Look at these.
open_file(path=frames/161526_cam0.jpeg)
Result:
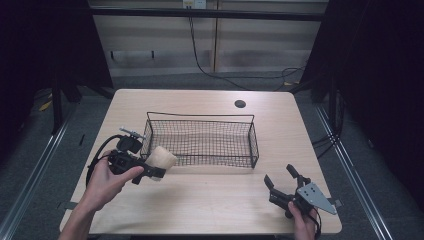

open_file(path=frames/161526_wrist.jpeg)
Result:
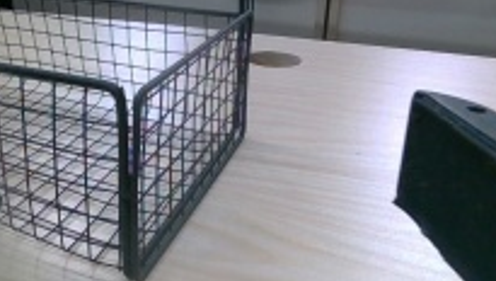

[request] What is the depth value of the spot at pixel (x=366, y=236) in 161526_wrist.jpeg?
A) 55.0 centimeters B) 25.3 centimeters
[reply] B)
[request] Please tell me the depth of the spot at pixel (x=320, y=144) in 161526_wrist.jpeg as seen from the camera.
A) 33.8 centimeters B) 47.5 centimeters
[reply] A)
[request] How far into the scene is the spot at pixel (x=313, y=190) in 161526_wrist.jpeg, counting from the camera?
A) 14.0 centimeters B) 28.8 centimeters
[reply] B)
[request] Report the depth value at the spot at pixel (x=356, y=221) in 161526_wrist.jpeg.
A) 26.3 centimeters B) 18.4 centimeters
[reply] A)
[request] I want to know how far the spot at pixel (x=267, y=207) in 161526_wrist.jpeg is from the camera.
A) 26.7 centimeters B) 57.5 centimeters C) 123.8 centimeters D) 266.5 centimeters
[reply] A)
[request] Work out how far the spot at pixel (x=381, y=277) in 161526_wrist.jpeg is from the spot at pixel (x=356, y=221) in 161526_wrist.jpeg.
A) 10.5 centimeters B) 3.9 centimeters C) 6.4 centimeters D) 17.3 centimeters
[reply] B)
